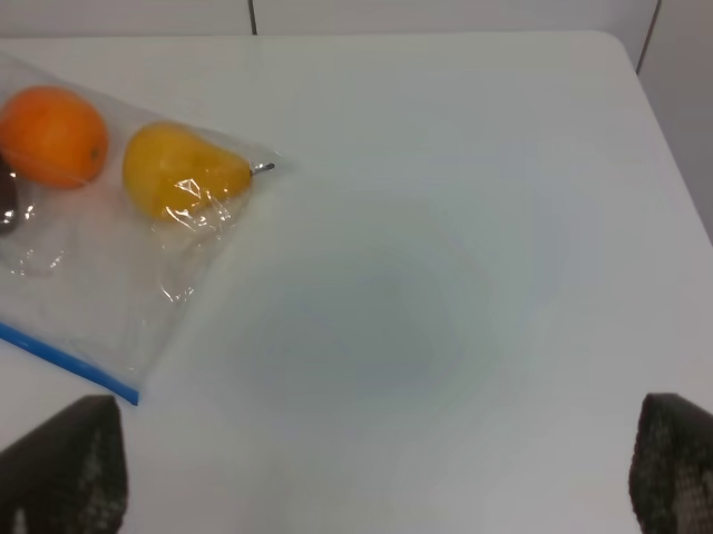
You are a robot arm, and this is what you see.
Input: How far away from the viewer does the pear at (176,169) sit in cm? Reply in plain English.
Output: Around 49.5 cm.
Input: Is it a move to the right to line the TCP up with the pear at (176,169)?
Output: No.
